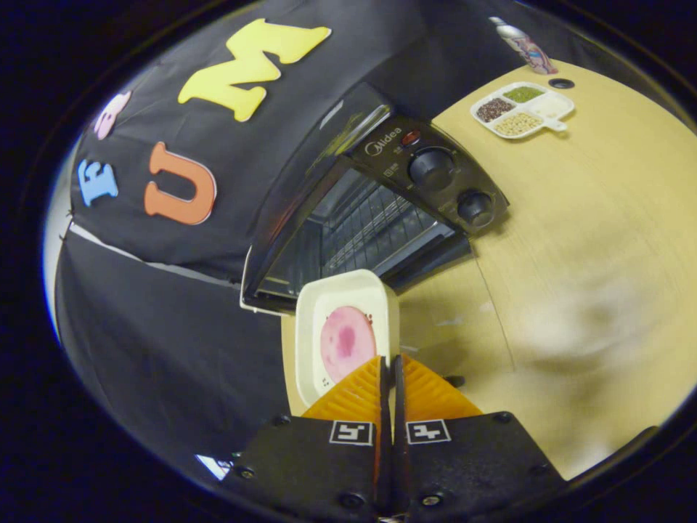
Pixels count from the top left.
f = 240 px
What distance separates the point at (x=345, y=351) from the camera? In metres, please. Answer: 0.184 m
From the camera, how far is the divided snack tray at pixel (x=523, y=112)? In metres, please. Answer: 0.209 m
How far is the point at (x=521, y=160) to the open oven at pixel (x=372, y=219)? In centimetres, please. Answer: 25.7 cm
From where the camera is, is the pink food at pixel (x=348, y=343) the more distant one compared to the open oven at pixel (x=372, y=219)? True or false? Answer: false
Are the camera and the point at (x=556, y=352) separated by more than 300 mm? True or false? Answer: false
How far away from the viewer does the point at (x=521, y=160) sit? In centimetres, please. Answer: 22.5 cm
